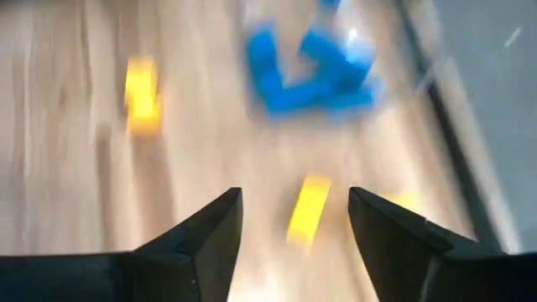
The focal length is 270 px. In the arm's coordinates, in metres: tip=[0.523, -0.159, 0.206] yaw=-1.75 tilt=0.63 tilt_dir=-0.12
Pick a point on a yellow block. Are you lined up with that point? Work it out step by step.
Yellow block: at (300, 231)
Going straight down, the gripper lands at: (291, 216)
Error right in the picture ≈ 0.010 m
Error up in the picture ≈ -0.014 m
Picture right, in the arm's axes = (cos(yaw), sin(yaw)) = (cos(-1.75), sin(-1.75)) = (-0.178, -0.984)
Picture up, in the arm's axes = (-sin(yaw), cos(yaw)) = (0.984, -0.178)
Move = error right × picture right + error up × picture up = 0.010 × (-0.178, -0.984) + (-0.014) × (0.984, -0.178) = (-0.016, -0.007) m
New position = tip + move = (0.523, -0.159) + (-0.016, -0.007) = (0.507, -0.166) m
Length of the move = √((-0.016)² + (-0.007)²) = 0.017 m
Lined up (within 0.02 m)? 0.017 < 0.02, so yes
